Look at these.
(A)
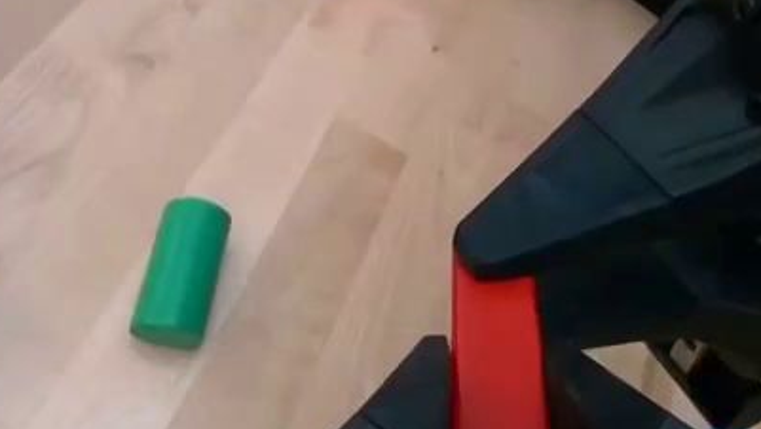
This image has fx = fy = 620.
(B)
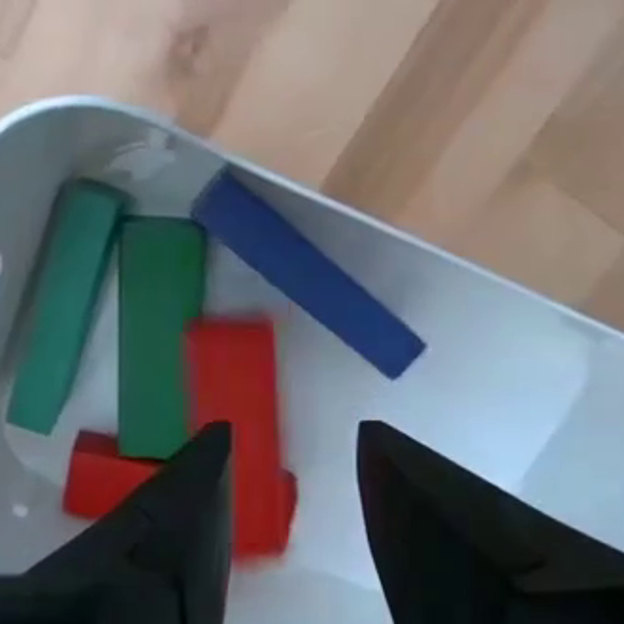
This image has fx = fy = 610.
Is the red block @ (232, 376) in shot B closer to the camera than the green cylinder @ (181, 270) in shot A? Yep
